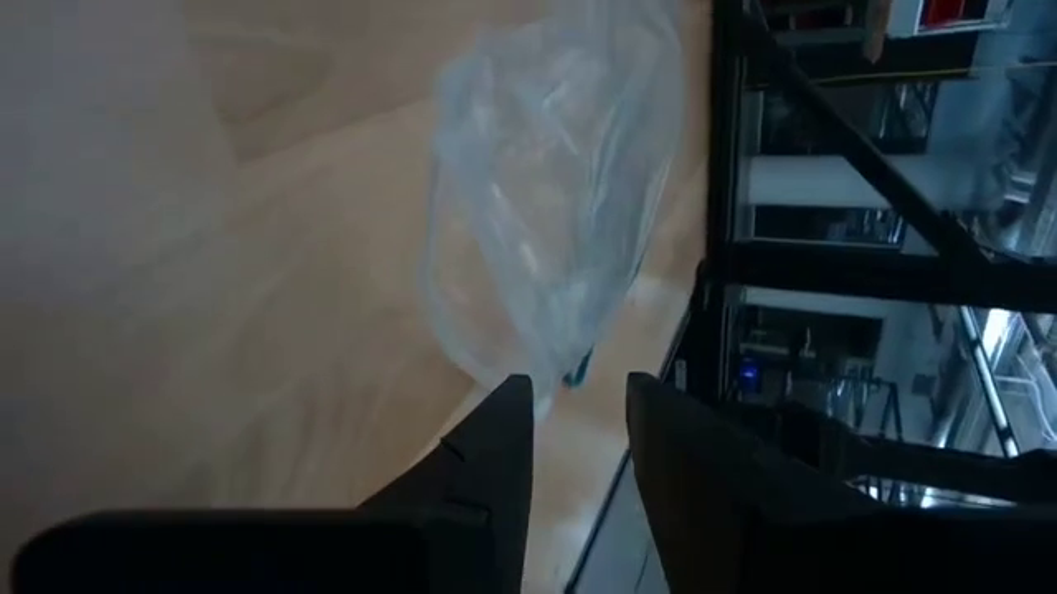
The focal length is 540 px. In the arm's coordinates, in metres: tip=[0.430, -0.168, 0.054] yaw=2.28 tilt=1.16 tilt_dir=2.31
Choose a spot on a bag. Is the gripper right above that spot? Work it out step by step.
Bag: pixel (555, 139)
Going straight down, the gripper lands at: (391, 356)
Gap right in the image ≈ 0.102 m
Gap up in the image ≈ 0.047 m
Image right, in the arm's axes = (cos(yaw), sin(yaw)) = (cos(2.28), sin(2.28)) = (-0.651, 0.759)
Image up, in the arm's axes = (-sin(yaw), cos(yaw)) = (-0.759, -0.651)
Move = gap right × image right + gap up × image up = 0.102 × (-0.651, 0.759) + 0.047 × (-0.759, -0.651) = (-0.102, 0.047) m
New position = tip + move = (0.430, -0.168) + (-0.102, 0.047) = (0.328, -0.121) m
Length of the move = √((-0.102)² + 0.047²) = 0.112 m
Lined up (within 0.02 m)? 0.112 ≥ 0.02, so no
